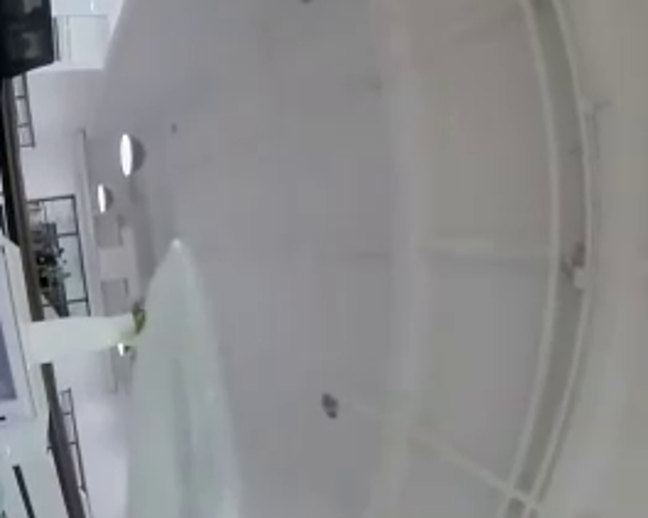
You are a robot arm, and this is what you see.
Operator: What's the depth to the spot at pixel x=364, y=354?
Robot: 3.345 metres
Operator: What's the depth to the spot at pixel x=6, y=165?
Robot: 0.935 metres
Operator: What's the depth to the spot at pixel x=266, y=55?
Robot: 3.859 metres
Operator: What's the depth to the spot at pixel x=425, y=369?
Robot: 2.933 metres
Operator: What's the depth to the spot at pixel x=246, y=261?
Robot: 4.378 metres
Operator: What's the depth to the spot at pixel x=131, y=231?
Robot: 6.014 metres
